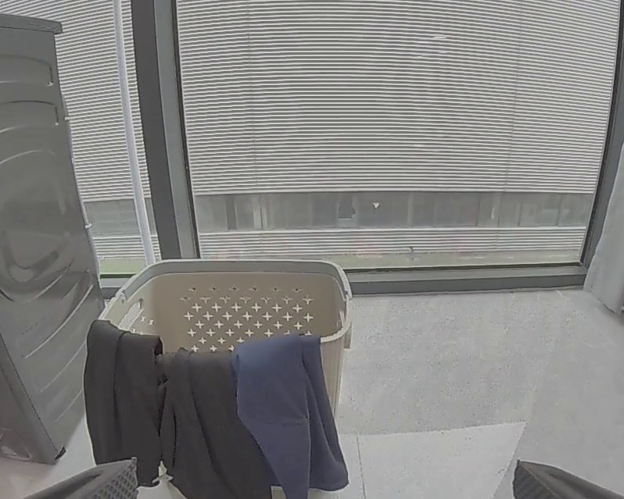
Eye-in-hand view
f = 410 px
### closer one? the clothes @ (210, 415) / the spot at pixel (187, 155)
The clothes @ (210, 415).

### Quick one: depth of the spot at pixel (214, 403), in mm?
523 mm.

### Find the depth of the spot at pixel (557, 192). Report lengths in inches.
51.7 in.

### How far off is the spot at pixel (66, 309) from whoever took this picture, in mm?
774 mm.

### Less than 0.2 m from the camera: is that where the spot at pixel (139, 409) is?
No.

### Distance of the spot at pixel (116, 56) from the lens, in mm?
1082 mm.

